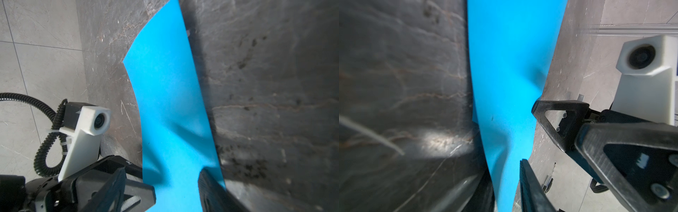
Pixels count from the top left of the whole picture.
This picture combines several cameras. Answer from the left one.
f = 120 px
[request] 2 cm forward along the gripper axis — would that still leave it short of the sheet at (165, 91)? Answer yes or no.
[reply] yes
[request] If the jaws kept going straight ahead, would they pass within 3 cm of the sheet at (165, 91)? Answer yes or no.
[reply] no
